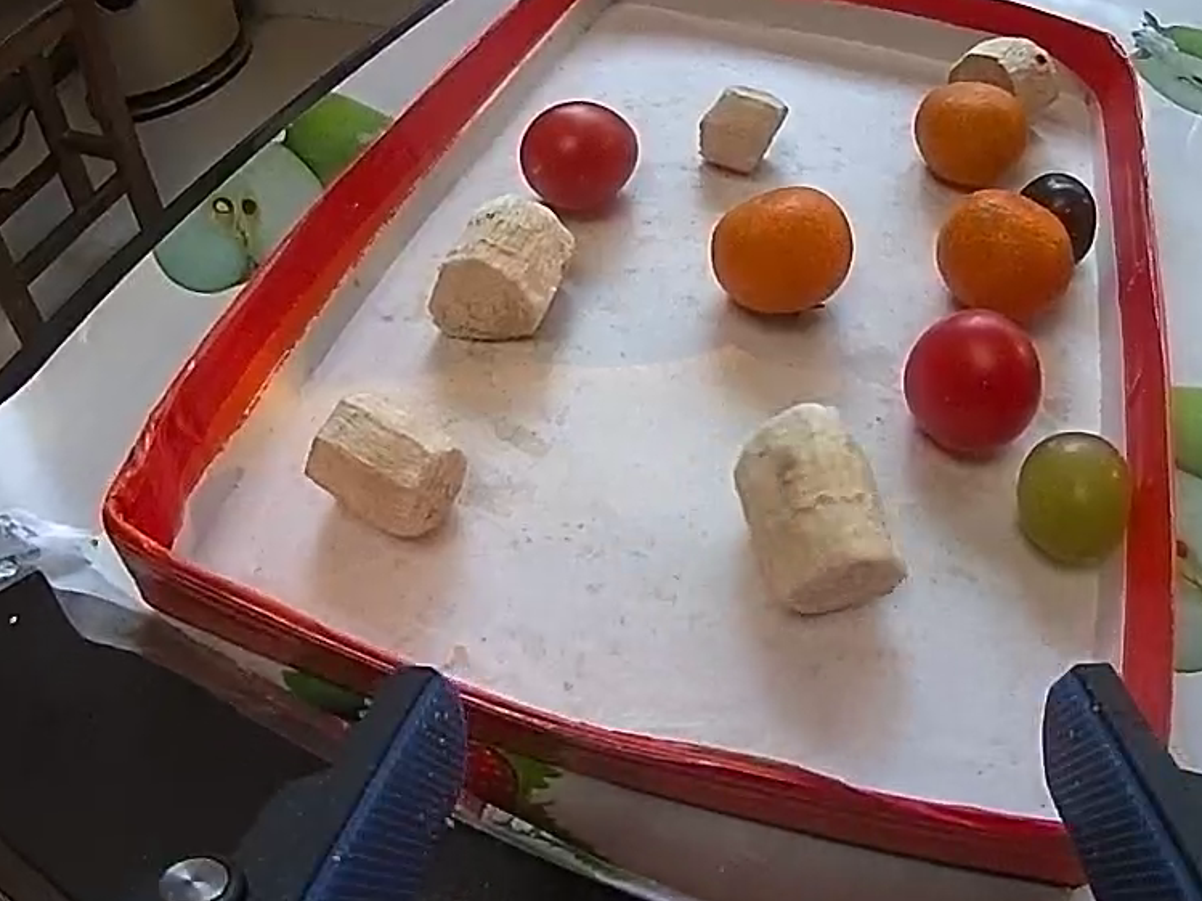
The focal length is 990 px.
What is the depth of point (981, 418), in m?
0.21
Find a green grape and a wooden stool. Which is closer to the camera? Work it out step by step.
Green grape: at (1072, 485), depth ~ 19.9 cm
Wooden stool: at (29, 29), depth ~ 103.9 cm
Compare the depths: 19.9 < 103.9
Closer: green grape
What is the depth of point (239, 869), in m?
0.07
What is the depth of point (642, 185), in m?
0.28
